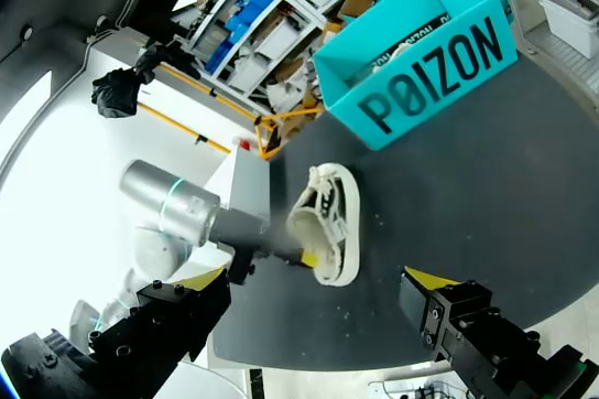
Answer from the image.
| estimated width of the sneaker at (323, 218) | 13.4 cm |
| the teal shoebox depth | 35.9 cm |
